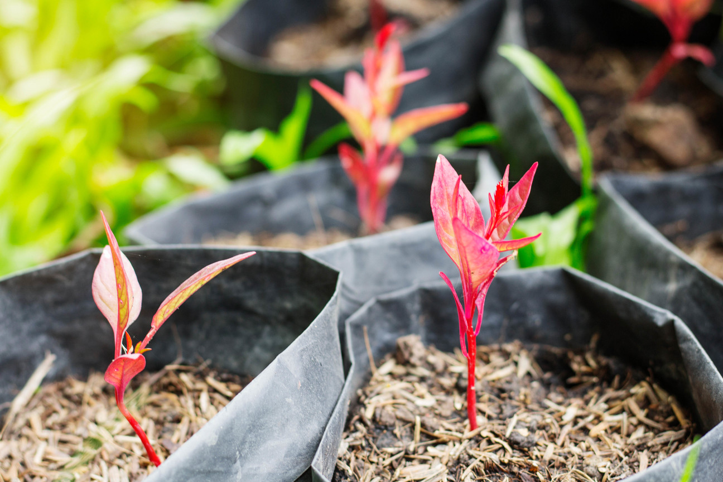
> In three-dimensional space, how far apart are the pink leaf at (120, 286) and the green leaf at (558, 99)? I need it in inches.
approx. 10.5in
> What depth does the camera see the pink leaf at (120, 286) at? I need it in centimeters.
approx. 23.8cm
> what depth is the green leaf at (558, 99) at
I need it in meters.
approx. 0.392m
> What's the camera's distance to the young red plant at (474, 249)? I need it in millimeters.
approx. 229mm
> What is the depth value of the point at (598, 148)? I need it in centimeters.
approx. 48.0cm
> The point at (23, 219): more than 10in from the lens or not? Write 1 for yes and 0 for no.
1
